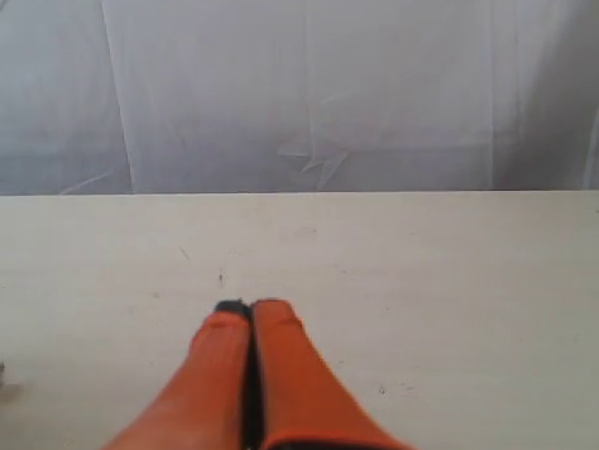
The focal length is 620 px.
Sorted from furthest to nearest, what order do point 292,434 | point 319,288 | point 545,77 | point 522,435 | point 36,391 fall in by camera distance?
point 545,77, point 319,288, point 36,391, point 522,435, point 292,434

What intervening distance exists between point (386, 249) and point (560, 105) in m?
0.332

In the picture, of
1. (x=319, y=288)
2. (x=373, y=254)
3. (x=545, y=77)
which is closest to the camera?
(x=319, y=288)

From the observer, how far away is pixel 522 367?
0.459 metres

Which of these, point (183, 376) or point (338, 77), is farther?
point (338, 77)

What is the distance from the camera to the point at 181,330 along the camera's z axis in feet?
1.642

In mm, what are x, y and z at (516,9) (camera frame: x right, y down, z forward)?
(250, -250, 730)

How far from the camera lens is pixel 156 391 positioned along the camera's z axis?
0.437 metres

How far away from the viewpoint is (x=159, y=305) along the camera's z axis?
20.97 inches

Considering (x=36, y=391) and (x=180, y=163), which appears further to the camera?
(x=180, y=163)

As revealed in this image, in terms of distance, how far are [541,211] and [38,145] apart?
2.170 ft

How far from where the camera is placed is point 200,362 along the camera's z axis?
3.64 inches

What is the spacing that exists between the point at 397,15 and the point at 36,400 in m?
0.568

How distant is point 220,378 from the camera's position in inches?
3.45

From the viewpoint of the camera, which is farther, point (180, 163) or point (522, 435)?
point (180, 163)

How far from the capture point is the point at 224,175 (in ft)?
2.819

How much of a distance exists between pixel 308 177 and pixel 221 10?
24.9 cm

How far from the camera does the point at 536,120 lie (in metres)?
0.793

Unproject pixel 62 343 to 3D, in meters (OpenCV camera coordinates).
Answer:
(-0.185, 0.092, 0.486)

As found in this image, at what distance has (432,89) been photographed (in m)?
0.781

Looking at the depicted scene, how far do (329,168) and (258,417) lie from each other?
753mm

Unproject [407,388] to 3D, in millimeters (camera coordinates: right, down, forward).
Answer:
(72, 110, 439)

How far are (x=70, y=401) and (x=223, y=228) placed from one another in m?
0.277
